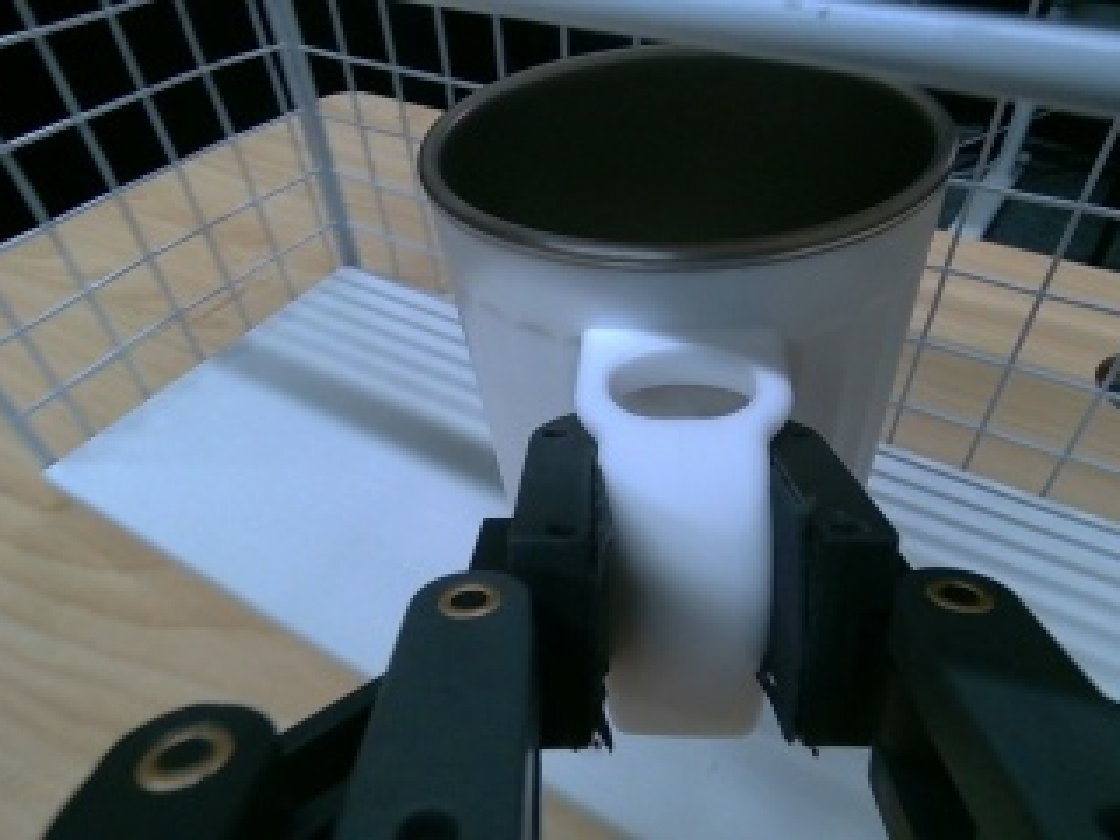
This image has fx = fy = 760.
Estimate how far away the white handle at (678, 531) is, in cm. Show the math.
Physical size ≈ 4.8 cm
Opposite edges: (673, 733), (684, 338)
Size in pixels = √((684 - 673)² + (733 - 338)²) = 395 px
Distance from the camera = focal length · physical size / size in pixels = 760 · 4.8 / 395 = 9.2 cm
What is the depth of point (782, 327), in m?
0.099
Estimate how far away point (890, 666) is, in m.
0.073
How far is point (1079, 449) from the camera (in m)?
0.280
